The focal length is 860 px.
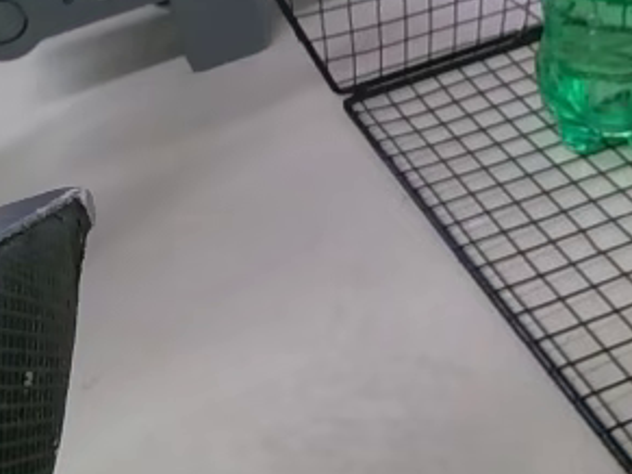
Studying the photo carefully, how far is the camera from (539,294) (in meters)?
0.29

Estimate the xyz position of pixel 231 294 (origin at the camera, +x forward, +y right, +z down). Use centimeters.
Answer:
(31.4, -3.1, 2.1)

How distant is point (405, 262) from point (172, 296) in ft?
0.28

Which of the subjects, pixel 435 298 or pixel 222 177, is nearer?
pixel 435 298

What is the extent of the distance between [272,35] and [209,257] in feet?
0.57

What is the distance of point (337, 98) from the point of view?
0.41 m

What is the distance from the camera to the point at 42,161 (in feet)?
1.31

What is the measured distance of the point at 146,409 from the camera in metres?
0.28

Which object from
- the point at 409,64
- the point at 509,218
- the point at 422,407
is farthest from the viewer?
the point at 409,64

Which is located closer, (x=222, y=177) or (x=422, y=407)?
(x=422, y=407)

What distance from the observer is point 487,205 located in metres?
0.33

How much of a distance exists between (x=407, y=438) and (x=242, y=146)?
17.4 cm

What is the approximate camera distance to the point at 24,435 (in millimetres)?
78

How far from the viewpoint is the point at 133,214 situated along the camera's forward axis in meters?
0.36

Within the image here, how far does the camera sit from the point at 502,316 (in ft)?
0.95

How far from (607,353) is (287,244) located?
12.3 cm

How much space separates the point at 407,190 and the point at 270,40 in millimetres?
157

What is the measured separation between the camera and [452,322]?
0.29 m

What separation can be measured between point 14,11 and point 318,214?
0.570 feet

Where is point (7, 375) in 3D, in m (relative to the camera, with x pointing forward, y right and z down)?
(0.075, -0.027, 0.012)

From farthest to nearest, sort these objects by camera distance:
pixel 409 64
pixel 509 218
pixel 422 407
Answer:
1. pixel 409 64
2. pixel 509 218
3. pixel 422 407

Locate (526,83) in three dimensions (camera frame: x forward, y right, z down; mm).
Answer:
(396, 98, -71)

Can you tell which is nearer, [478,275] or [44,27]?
[478,275]
